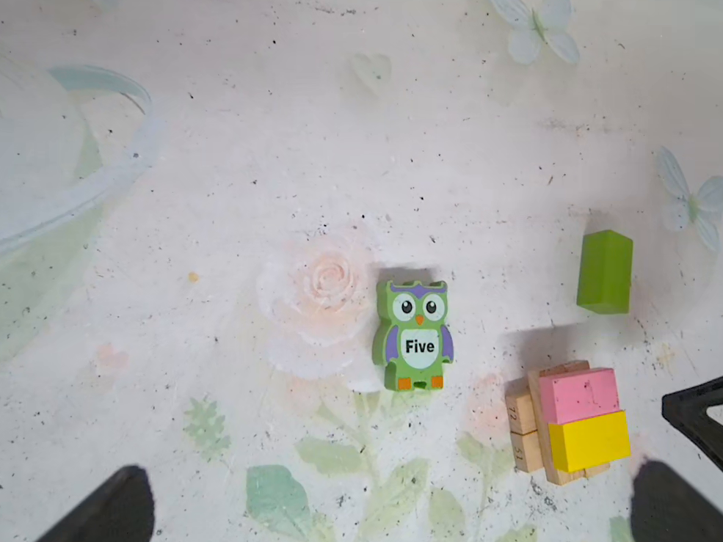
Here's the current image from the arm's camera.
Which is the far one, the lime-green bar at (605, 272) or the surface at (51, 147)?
The lime-green bar at (605, 272) sits farther back.
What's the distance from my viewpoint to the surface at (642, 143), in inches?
The camera is 18.6 inches from the surface at (642, 143).
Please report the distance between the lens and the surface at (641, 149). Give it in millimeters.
472 millimeters or so.
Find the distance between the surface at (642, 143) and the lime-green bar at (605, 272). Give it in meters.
About 0.165 meters.
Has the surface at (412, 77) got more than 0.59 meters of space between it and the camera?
no
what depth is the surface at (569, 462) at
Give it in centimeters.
Maybe 34.6 centimeters.
